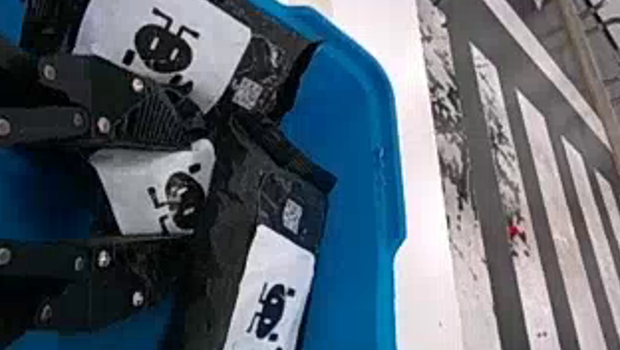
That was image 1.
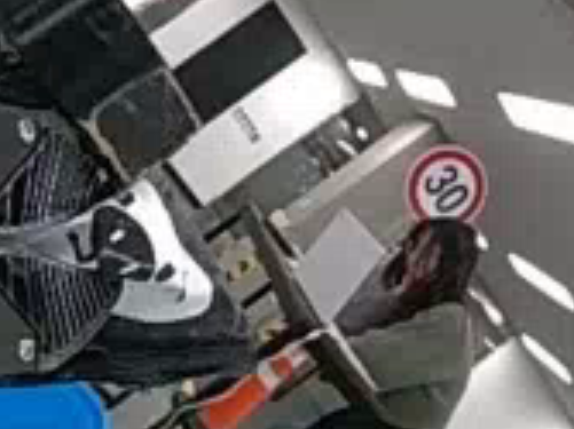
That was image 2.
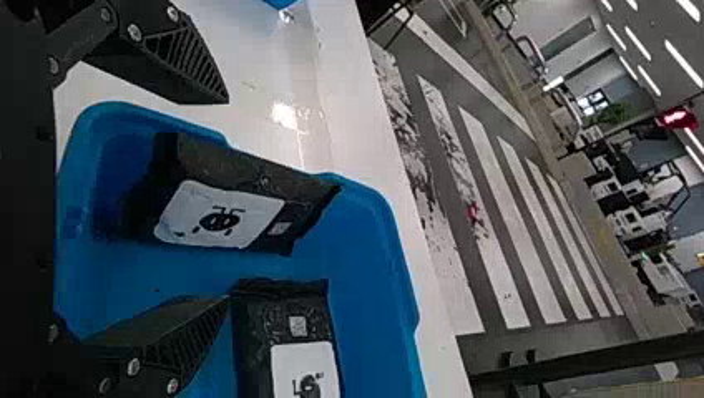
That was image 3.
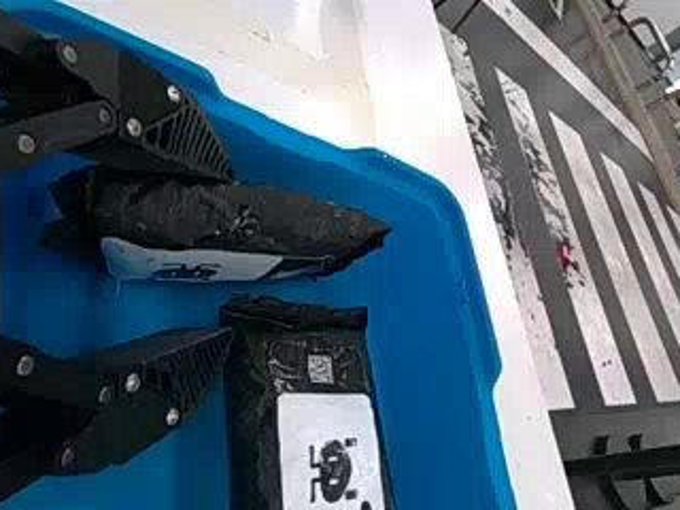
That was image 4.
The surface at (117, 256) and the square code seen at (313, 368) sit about 10 cm from each other.
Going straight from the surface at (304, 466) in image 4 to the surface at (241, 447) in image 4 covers 3 cm.
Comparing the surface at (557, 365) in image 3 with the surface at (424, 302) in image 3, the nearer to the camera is the surface at (424, 302) in image 3.
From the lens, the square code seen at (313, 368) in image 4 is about 22 cm away.
